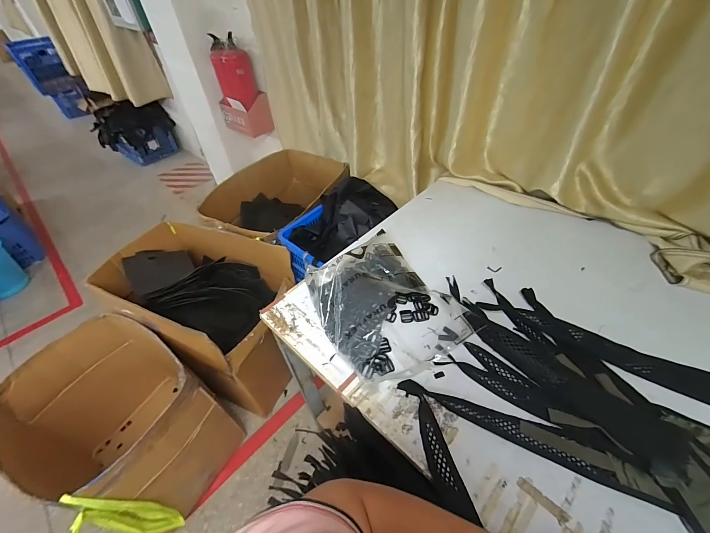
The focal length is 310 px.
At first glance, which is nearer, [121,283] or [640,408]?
[640,408]

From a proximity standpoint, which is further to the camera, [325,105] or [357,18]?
[325,105]

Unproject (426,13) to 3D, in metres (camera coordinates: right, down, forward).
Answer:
(0.200, -0.704, 0.859)

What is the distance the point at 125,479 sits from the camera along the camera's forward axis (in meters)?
0.748

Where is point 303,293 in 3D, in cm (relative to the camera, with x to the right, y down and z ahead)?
(-12.3, 6.4, 72.9)

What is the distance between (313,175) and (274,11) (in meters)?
0.692

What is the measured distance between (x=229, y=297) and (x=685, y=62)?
1.393 meters

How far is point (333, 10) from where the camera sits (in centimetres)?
106.6

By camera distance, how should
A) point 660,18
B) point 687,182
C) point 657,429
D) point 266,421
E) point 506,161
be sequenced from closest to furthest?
point 657,429, point 660,18, point 687,182, point 506,161, point 266,421

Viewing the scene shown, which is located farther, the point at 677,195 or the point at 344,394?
the point at 677,195

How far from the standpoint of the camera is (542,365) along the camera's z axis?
21.76 inches

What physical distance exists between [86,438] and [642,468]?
1572 mm

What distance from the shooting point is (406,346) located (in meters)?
0.622

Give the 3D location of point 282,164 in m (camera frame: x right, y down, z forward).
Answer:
(-0.381, -0.539, 1.623)

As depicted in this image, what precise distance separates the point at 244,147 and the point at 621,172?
1.903 metres

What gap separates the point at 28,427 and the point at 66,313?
917 mm

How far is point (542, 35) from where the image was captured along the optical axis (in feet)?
2.419

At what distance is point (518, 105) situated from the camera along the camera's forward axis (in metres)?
0.845

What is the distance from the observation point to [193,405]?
2.908 feet

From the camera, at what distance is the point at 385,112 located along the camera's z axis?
1196mm

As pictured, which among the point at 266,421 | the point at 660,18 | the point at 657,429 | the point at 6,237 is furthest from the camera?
the point at 6,237

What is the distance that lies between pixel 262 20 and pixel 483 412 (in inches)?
63.51

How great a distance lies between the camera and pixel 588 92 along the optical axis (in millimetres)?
671
